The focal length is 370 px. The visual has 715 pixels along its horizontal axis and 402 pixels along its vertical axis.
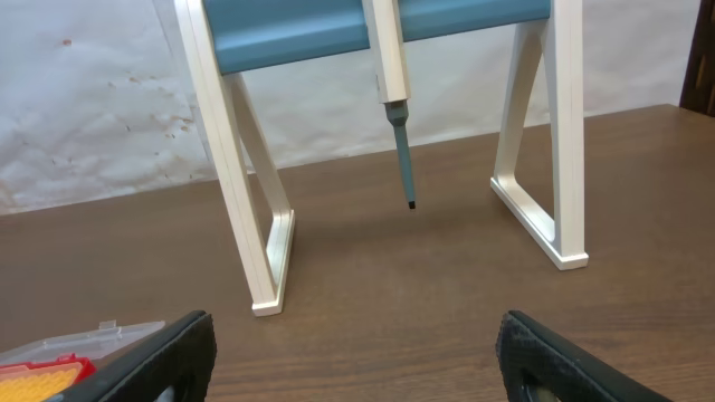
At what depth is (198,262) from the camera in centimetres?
43.7

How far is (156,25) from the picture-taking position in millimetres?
527

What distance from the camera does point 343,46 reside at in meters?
0.284

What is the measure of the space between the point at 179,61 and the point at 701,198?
2.265 ft

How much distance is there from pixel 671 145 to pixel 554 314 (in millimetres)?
378

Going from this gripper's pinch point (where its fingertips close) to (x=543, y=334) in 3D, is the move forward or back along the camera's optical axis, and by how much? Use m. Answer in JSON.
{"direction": "back", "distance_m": 0.021}

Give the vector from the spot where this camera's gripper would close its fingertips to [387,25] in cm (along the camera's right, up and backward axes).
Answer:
(2.2, 15.9, -16.2)

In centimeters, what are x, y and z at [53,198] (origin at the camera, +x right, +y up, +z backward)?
(-53.6, 1.0, -64.3)

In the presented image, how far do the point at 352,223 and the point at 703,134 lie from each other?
1.675 feet

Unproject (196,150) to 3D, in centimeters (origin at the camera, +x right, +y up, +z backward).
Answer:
(-26.9, 9.1, -61.4)

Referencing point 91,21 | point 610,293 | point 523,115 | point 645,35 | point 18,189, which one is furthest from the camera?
point 18,189

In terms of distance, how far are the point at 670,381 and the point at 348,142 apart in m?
0.496

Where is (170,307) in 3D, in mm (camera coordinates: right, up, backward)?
(-192, -108, -377)

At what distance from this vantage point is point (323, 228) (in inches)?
18.09

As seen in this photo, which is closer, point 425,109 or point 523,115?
point 523,115

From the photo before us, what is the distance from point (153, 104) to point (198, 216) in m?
0.201

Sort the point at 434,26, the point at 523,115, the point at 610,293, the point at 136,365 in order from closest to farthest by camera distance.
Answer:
1. the point at 136,365
2. the point at 434,26
3. the point at 610,293
4. the point at 523,115

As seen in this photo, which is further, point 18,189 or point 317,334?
point 18,189

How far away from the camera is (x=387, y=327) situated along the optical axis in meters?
0.312

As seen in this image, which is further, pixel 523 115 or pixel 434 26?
pixel 523 115

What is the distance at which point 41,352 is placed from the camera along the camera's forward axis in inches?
13.51

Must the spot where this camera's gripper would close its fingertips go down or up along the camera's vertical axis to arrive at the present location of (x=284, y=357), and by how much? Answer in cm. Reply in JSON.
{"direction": "down", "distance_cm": 9.8}

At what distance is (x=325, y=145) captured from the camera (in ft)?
2.046

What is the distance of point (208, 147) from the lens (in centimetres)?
61.3

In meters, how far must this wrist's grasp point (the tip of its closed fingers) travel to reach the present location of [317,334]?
0.237

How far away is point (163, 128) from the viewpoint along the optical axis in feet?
1.952

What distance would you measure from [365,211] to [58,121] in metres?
0.521
